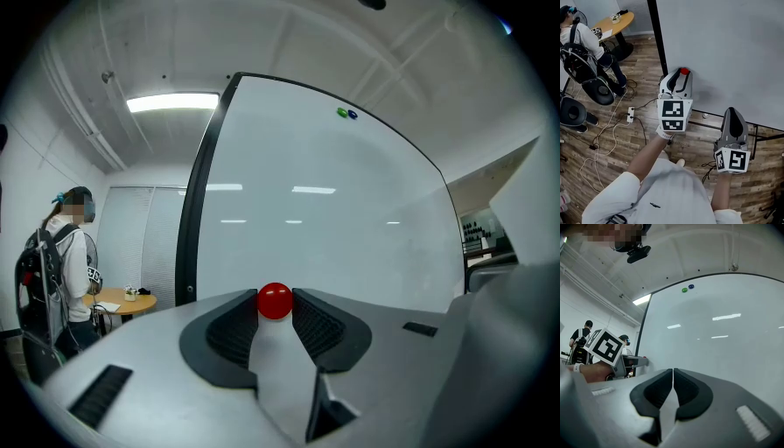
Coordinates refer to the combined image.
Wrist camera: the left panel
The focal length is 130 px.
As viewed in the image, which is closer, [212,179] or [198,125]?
[212,179]

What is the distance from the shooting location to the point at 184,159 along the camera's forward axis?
203.1cm

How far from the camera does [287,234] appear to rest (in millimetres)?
130

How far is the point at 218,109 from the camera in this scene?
0.509 feet

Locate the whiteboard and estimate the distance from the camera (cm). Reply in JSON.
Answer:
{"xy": [315, 211], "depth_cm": 14.5}

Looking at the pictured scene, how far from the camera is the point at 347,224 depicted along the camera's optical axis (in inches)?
5.94

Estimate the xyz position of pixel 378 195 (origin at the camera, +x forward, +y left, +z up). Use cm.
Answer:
(18.3, -16.1, 4.7)

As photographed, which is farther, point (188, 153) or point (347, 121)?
point (188, 153)

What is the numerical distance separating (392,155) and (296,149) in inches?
11.14

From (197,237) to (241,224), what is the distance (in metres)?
0.04

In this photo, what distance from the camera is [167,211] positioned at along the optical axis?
1725 millimetres

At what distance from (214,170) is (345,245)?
16.9 cm

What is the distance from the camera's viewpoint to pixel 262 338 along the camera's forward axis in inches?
3.83

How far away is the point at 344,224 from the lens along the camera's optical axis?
0.15 m

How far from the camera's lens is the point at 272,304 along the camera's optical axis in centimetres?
10.5

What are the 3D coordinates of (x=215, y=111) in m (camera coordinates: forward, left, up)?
(0.152, 0.096, 0.171)

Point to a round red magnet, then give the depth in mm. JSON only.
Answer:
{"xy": [275, 301], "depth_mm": 106}

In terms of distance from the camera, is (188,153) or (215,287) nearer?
(215,287)

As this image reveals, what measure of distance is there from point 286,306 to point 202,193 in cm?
13.4
